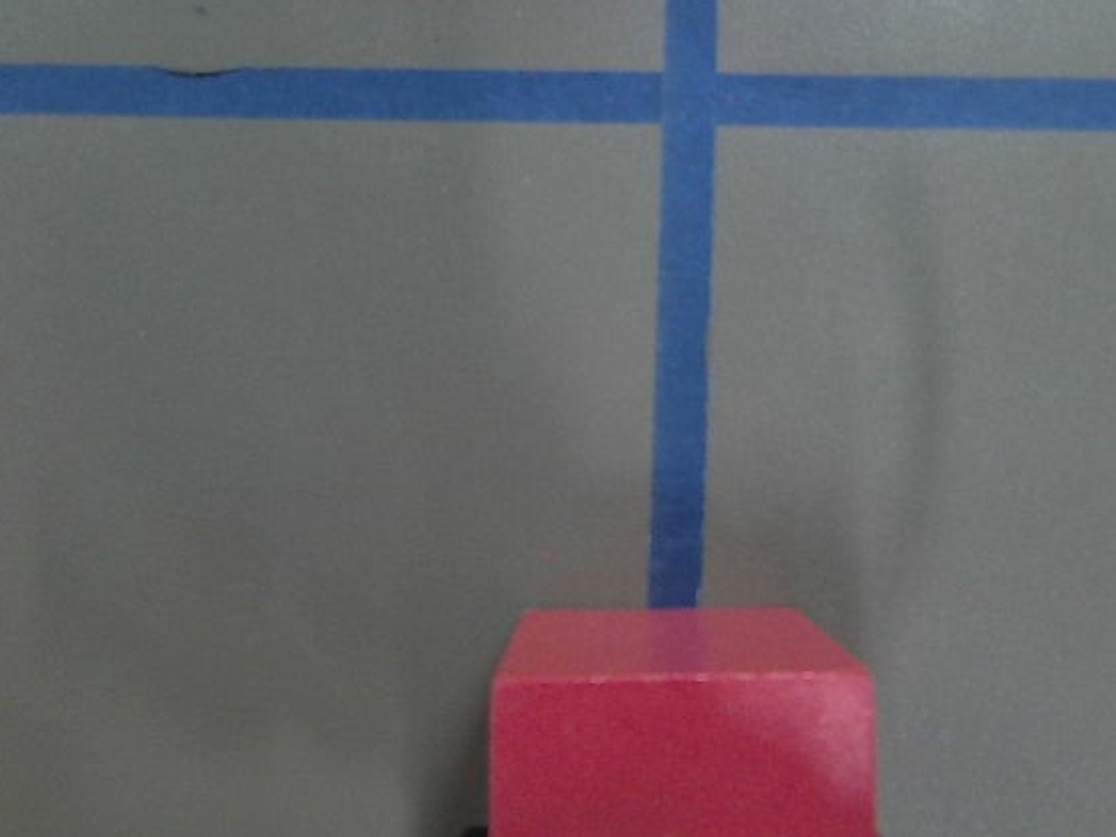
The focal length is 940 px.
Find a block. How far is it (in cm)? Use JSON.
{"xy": [652, 724], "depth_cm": 12.5}
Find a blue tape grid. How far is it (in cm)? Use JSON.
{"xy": [688, 98], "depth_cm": 17.9}
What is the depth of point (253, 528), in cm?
17.8
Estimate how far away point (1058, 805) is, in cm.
16.8
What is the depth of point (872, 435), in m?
0.173
